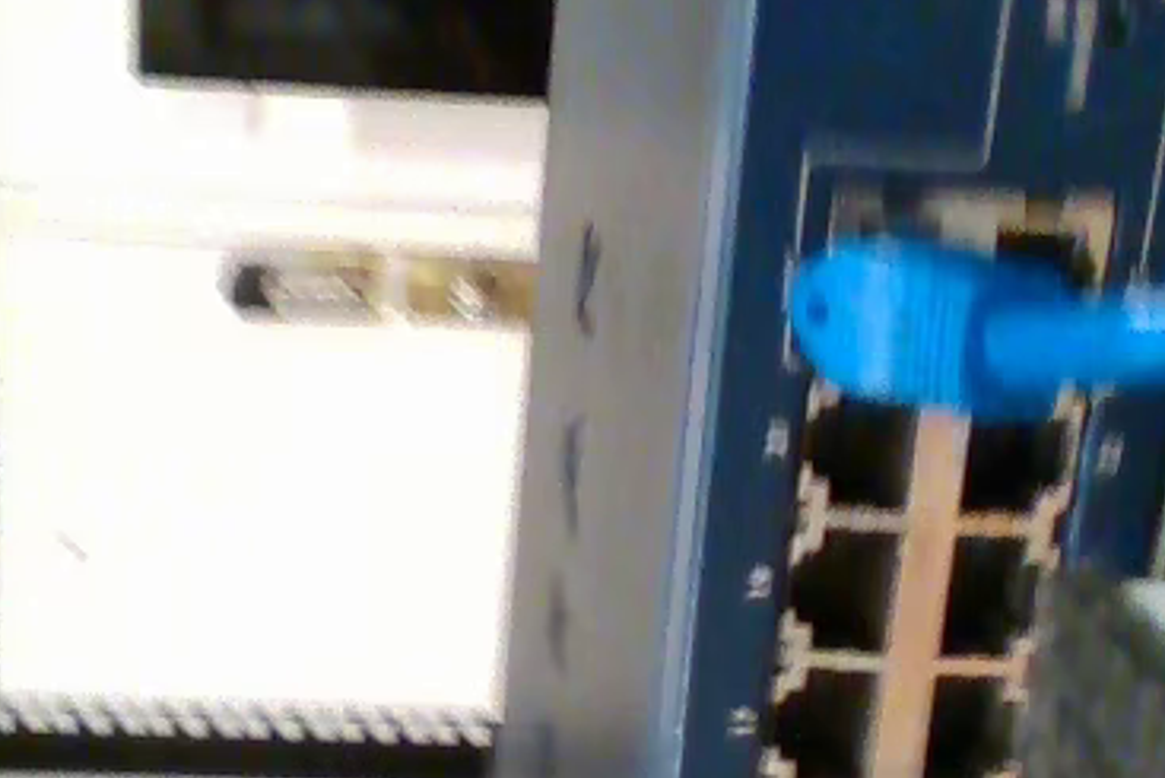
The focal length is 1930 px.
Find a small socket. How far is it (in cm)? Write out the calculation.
Pixel: (845, 582)
Edges: (837, 650), (846, 530)
Size in the image = sqrt((846 - 837)**2 + (650 - 530)**2) = 120 px
Actual size ~ 1.2 cm
Depth = focal length * actual size / size in the image = 1930 * 1.2 / 120 = 19.3 cm
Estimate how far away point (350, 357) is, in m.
2.846
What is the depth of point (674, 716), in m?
0.187
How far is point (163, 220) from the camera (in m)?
2.779
